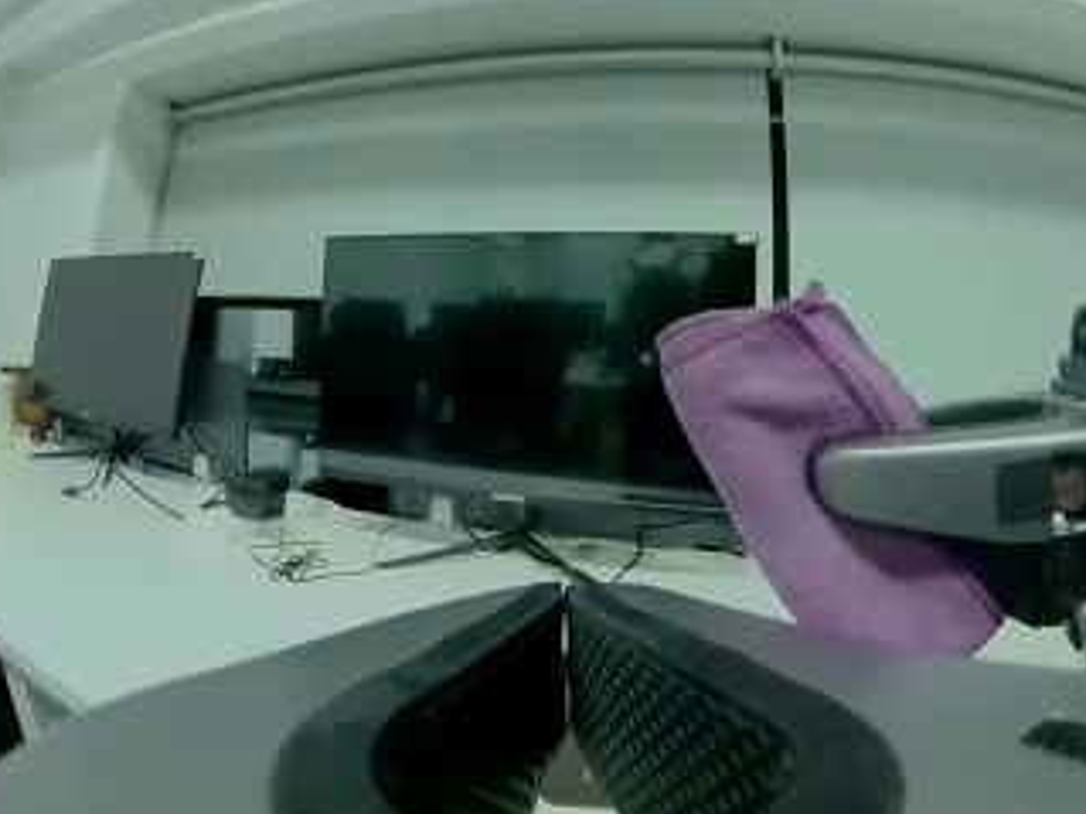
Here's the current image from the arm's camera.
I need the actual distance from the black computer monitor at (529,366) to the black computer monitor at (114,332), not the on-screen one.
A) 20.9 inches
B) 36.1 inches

B

